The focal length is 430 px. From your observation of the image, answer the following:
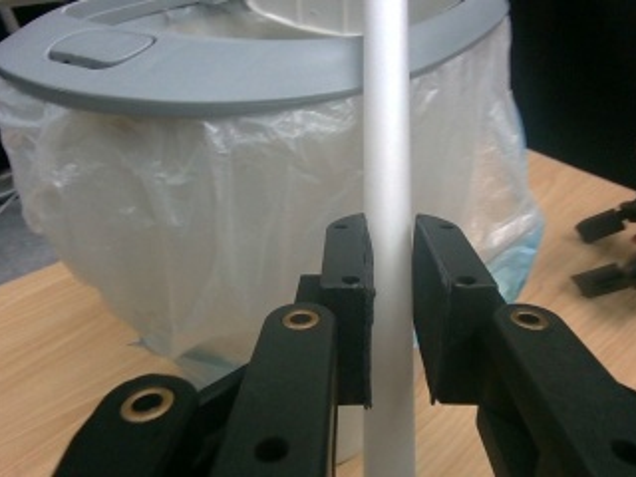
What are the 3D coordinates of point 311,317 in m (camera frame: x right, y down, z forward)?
(-0.001, 0.013, 0.074)

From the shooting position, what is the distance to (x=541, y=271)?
395 mm

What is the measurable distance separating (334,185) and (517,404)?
0.080 m

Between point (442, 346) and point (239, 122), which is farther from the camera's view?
point (239, 122)

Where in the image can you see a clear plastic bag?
(227, 217)

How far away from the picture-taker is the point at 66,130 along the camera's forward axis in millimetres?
139

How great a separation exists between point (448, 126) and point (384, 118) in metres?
0.056

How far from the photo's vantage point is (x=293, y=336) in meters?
0.069

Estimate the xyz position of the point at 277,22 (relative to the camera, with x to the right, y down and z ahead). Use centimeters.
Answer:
(-2.5, -13.5, 27.2)

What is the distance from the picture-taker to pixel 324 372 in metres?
0.061

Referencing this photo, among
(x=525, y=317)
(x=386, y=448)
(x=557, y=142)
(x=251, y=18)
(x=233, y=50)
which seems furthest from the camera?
(x=557, y=142)

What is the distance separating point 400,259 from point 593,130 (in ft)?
4.669

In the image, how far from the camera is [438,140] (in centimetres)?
14.6

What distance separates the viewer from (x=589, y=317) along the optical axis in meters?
0.347

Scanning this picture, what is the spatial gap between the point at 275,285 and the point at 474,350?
0.241 ft

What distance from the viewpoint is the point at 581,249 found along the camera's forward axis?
1.358ft

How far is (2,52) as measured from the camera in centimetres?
16.3

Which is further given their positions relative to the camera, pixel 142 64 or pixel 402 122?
pixel 142 64
